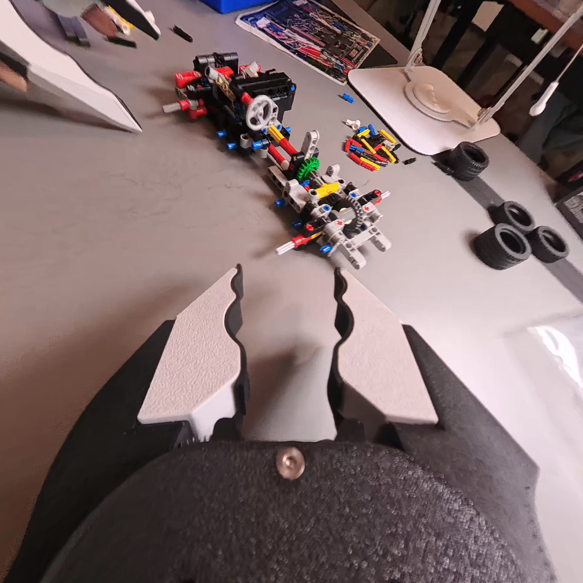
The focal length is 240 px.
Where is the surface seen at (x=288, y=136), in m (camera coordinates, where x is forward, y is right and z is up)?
(0.233, -0.003, 0.148)

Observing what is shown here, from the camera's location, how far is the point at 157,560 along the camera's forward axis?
3.8cm

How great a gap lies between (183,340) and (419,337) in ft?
0.269

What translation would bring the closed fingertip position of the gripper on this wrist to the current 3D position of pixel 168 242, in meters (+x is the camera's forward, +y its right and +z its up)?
(0.020, -0.086, 0.020)

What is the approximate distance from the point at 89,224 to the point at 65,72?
0.320ft

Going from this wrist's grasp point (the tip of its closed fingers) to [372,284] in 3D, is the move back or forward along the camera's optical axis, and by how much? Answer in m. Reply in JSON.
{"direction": "forward", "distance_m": 0.050}

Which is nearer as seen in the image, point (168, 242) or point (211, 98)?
point (168, 242)

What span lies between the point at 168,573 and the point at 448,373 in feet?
0.252

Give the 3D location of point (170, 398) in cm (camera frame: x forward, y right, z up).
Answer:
(6.5, -3.2, -2.9)

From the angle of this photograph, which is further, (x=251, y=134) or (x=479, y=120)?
(x=479, y=120)

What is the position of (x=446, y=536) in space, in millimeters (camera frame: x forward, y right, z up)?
(41, 26, -41)

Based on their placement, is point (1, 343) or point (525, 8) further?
point (525, 8)

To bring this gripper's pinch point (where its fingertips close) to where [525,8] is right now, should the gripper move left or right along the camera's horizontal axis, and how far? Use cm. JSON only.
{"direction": "right", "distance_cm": 90.4}

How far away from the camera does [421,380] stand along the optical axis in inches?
2.78

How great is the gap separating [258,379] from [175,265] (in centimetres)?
9.5

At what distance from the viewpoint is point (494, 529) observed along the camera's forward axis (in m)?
0.044

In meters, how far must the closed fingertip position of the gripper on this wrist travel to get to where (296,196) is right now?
0.075

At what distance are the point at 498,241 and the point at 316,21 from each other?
0.432 meters

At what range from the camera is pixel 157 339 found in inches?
3.31

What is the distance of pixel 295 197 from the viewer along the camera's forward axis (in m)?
0.194

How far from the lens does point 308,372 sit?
0.525ft

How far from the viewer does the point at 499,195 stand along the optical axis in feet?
1.015

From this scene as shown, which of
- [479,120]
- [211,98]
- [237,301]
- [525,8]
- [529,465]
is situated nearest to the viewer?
[237,301]

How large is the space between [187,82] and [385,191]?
0.207 meters

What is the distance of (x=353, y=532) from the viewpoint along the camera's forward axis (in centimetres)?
4.1

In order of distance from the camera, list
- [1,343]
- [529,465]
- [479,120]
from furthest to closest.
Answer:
[479,120], [529,465], [1,343]

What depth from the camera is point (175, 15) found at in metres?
0.290
